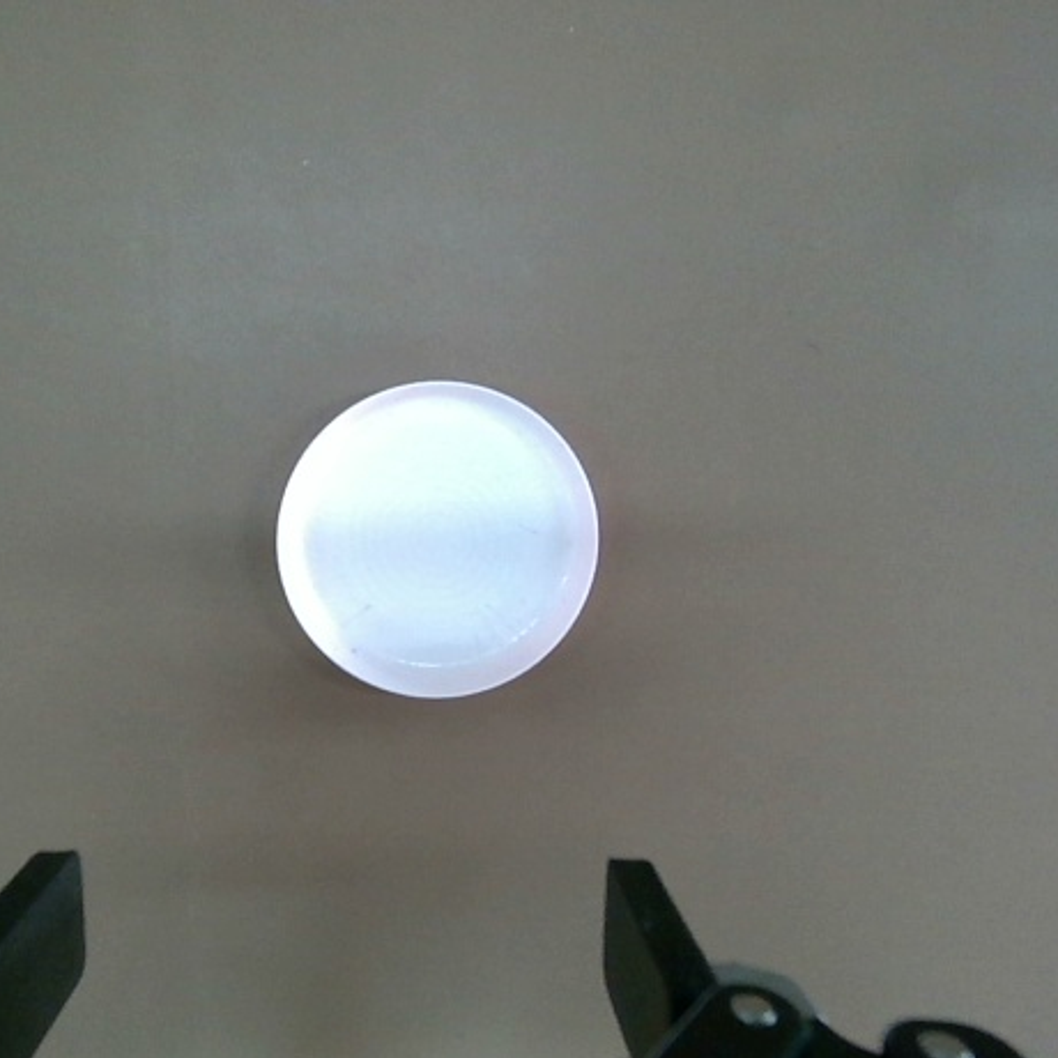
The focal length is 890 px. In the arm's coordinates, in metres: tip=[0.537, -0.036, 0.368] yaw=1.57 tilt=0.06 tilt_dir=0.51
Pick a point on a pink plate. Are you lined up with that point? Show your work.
Pink plate: pixel (438, 539)
Spot straight below the gripper: (367, 553)
Error right in the picture: about 0.042 m
Error up in the picture: about 0.008 m
Picture right, in the arm's axes = (cos(yaw), sin(yaw)) = (cos(1.57), sin(1.57)) = (0.001, 1.000)
Picture up, in the arm's axes = (-sin(yaw), cos(yaw)) = (-1.000, 0.001)
Move = error right * picture right + error up * picture up = 0.042 * (0.001, 1.000) + 0.008 * (-1.000, 0.001) = (-0.008, 0.042) m
Goal = tip + move = (0.537, -0.036) + (-0.008, 0.042) = (0.529, 0.006) m
Distance to move = sqrt((-0.008)^2 + 0.042^2) = 0.043 m
Lined up (within 0.02 m)? 0.043 >= 0.02, so no
